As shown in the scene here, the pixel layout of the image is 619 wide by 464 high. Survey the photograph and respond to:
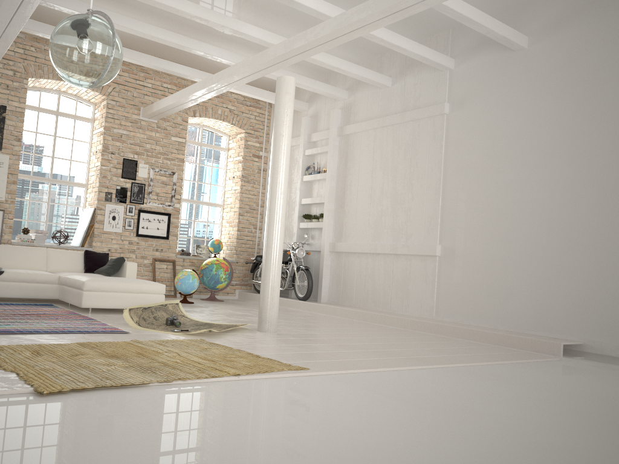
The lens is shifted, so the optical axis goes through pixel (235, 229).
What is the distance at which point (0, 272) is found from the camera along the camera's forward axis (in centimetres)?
722

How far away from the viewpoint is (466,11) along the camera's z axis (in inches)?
265

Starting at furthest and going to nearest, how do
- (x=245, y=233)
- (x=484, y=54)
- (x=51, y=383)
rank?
(x=245, y=233) → (x=484, y=54) → (x=51, y=383)

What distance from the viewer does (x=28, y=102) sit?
10.1 m

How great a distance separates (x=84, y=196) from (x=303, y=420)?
8613 mm

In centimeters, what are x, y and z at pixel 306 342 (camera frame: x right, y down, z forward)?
(77, 122, 582)

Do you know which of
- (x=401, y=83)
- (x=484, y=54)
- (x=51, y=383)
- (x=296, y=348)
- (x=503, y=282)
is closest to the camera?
(x=51, y=383)

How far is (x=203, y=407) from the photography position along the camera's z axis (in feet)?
9.81

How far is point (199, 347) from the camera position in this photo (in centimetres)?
489

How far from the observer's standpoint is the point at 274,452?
2360 millimetres

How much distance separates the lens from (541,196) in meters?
7.15

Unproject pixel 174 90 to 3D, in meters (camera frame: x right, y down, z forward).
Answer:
(-1.24, -2.84, 11.02)

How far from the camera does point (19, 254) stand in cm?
808

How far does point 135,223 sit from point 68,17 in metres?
7.10

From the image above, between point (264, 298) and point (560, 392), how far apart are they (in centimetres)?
312

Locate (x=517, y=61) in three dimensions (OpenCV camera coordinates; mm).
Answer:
(3987, -2368, 7622)

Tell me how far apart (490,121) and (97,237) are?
6.93 meters

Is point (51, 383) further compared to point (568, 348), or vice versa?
point (568, 348)

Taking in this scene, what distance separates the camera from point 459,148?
27.1ft

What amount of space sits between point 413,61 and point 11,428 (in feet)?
28.5

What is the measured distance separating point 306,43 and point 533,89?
3.36 m

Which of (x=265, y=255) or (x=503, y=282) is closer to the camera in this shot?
(x=265, y=255)

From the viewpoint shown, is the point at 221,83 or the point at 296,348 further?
the point at 221,83
